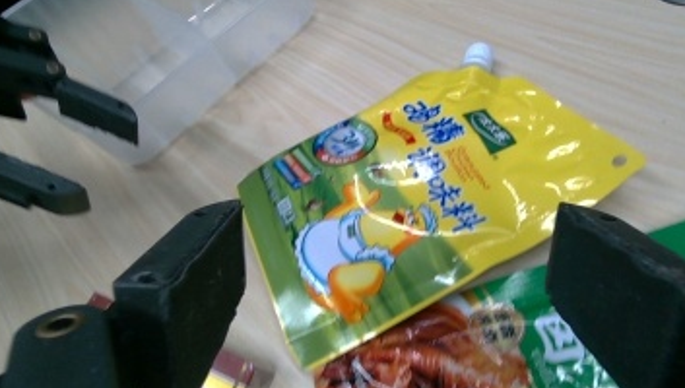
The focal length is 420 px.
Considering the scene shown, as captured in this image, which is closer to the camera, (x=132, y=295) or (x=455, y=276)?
(x=132, y=295)

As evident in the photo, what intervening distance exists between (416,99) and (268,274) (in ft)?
0.485

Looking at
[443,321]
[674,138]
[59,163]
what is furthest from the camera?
[59,163]

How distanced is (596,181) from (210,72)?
0.910ft

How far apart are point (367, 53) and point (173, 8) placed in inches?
8.42

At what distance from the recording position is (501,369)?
18.5 cm

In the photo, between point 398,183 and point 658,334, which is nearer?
point 658,334

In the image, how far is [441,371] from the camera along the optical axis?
19.1cm

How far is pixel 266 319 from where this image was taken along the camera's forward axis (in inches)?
9.47

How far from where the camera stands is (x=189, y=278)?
0.069 metres

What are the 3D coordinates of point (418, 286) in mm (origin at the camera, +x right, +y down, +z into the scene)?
(38, 47, 212)

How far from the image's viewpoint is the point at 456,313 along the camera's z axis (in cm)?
20.9

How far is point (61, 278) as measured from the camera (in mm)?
299

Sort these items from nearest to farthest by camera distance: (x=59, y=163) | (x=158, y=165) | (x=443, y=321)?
1. (x=443, y=321)
2. (x=158, y=165)
3. (x=59, y=163)

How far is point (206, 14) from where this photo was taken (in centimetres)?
43.9

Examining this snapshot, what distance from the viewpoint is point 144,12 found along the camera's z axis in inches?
15.20

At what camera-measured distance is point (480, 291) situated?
21.3 centimetres

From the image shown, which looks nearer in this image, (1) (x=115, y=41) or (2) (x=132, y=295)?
(2) (x=132, y=295)

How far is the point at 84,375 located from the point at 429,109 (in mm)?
251

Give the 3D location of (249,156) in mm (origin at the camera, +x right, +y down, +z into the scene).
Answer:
(-69, -28, 315)

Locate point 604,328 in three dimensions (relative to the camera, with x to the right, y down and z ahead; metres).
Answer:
(0.049, 0.025, 0.077)

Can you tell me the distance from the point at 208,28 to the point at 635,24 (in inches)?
14.53

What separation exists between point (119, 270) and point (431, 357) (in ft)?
0.708
